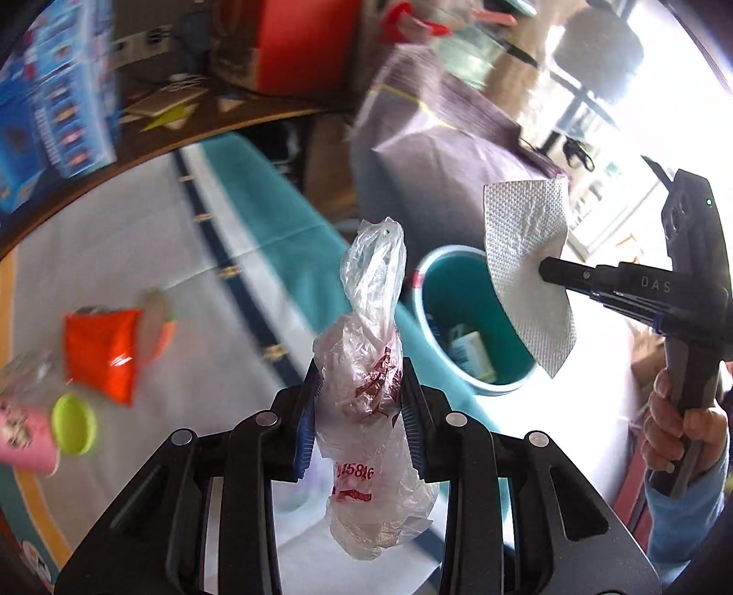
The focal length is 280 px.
The camera is separated from pixel (231, 295) by 23.9 centimetres.
Relative to the camera, pixel (409, 236) sits at a depth of 52.4 centimetres.
In this image, the depth of pixel (450, 324) is roughly 54.6 centimetres.
Pixel (273, 394) has a depth from the camera of 20.6 centimetres.
